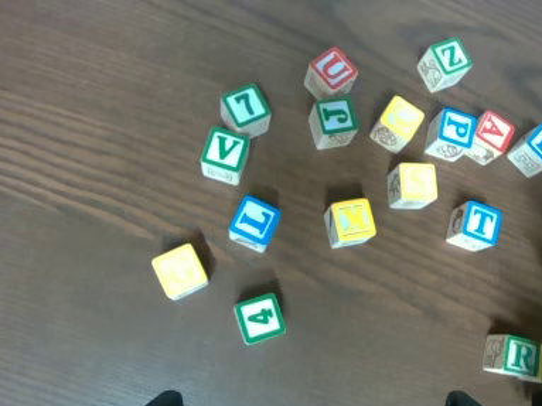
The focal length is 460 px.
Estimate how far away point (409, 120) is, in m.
0.375
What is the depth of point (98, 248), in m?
0.347
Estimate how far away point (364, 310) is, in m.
0.374
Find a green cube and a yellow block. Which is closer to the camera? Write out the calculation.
Green cube: at (259, 317), depth ≈ 32.9 cm
Yellow block: at (401, 118), depth ≈ 37.4 cm
Comparison: 32.9 < 37.4
Closer to the camera: green cube
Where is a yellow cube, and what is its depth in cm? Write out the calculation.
Position in the image: (181, 275)
Edges: (159, 282), (200, 261)
Size in the image = sqrt((200 - 159)^2 + (282 - 261)^2) = 46 px
Actual size ≈ 3.1 cm
Distance = focal length * actual size / size in the image = 460 * 3.1 / 46 = 31.0 cm
